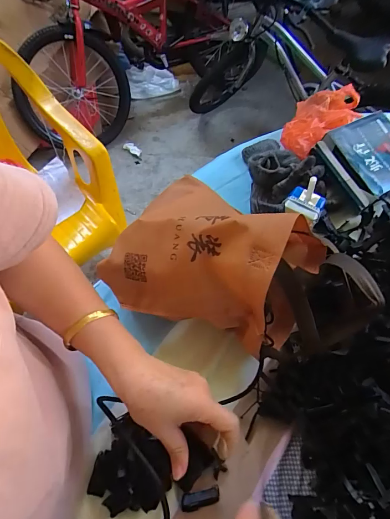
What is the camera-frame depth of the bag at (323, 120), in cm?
63.9
